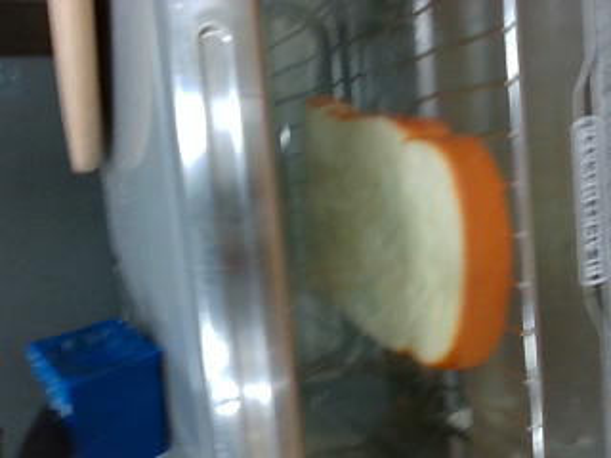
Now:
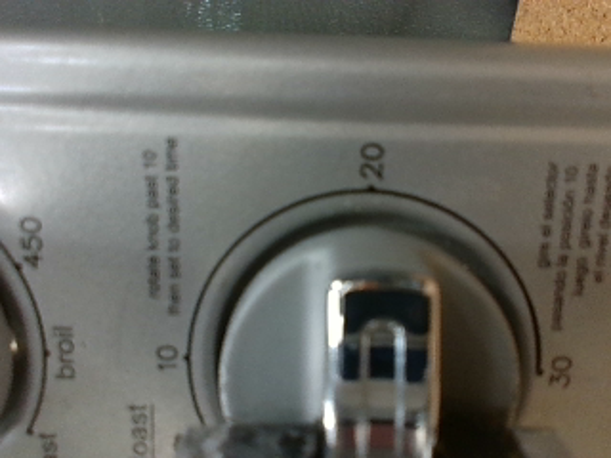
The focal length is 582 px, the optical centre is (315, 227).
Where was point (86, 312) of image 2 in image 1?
out of view
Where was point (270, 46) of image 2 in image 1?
out of view
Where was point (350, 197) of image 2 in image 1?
out of view
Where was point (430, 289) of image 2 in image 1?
out of view
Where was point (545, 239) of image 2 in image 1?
out of view
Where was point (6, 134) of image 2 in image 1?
out of view
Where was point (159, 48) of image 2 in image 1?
out of view
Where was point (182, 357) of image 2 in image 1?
out of view
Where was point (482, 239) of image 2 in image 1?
out of view
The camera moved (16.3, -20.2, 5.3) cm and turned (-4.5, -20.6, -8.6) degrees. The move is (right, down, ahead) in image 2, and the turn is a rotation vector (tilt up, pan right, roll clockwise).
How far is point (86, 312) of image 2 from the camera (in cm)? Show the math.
Match in image 1: out of view, so can't triangulate
Estimated depth ~ 7.2 cm
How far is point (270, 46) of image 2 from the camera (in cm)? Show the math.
Match in image 1: out of view, so can't triangulate
Estimated depth ~ 6.6 cm
